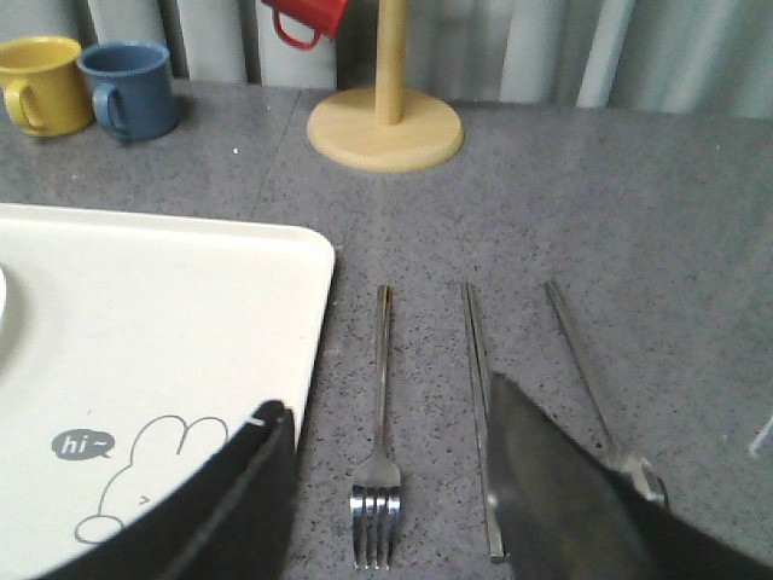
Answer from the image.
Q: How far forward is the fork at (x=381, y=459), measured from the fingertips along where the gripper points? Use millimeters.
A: 155 mm.
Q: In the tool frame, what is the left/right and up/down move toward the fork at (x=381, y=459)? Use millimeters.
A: Left 5 mm and down 124 mm.
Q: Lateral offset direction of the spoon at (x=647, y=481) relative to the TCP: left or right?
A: Right.
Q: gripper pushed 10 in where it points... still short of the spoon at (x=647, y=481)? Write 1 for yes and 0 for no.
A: 0
